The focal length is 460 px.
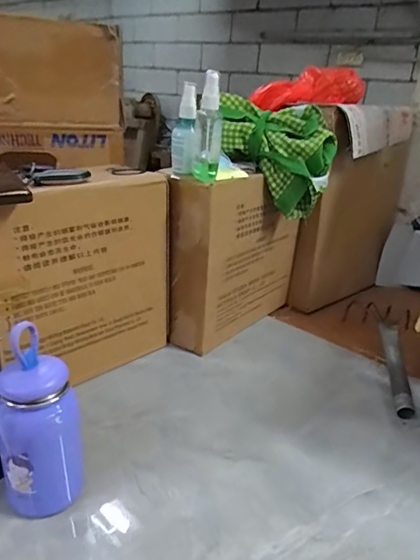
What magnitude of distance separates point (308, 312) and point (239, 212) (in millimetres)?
332

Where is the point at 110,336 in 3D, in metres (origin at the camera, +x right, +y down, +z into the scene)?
(-0.145, 0.082, 0.668)

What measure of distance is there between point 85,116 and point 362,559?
0.76 m

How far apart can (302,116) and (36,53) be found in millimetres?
443

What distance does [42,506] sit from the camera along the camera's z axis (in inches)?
16.94

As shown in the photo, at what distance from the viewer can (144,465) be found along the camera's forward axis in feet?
1.70

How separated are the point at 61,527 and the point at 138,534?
0.07 meters

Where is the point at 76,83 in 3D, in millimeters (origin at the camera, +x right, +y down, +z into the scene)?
(-224, -329, 787)

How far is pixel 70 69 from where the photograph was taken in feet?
2.56

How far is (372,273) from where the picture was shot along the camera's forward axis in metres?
1.10

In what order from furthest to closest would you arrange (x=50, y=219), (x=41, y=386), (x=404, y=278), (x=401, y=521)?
(x=404, y=278)
(x=50, y=219)
(x=401, y=521)
(x=41, y=386)

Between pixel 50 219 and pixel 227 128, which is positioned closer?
pixel 50 219

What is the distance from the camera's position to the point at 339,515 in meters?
0.47

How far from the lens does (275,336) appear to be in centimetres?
81.5

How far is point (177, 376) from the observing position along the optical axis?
68.2cm

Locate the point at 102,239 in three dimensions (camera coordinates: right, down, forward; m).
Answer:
(-0.141, -0.052, 0.606)

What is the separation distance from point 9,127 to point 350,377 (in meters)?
0.67

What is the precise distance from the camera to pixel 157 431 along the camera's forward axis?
570 mm

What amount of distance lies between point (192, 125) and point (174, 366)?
35.7cm

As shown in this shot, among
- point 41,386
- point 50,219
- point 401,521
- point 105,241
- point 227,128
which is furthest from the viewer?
point 227,128

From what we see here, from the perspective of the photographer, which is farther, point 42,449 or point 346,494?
point 346,494

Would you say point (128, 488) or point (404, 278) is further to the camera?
point (404, 278)

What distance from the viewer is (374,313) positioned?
2.939 ft
